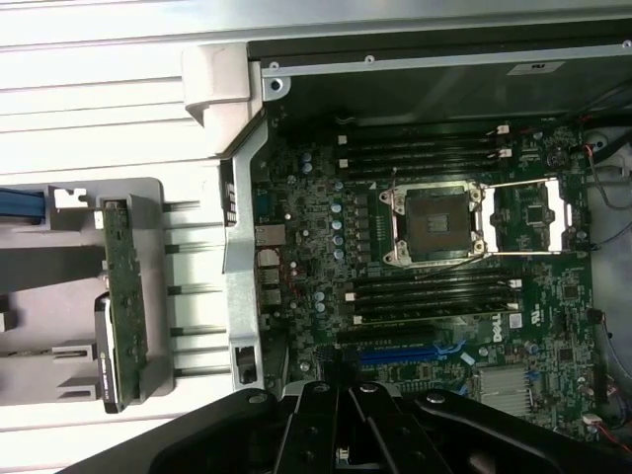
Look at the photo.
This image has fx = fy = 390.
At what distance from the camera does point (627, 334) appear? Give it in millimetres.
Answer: 366mm.
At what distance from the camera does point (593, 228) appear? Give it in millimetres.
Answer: 360mm.
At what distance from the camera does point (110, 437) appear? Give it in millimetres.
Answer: 370mm.
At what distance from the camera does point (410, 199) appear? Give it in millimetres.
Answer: 349mm.
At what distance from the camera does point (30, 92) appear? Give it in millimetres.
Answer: 366mm.
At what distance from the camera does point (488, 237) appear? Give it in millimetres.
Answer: 343mm.
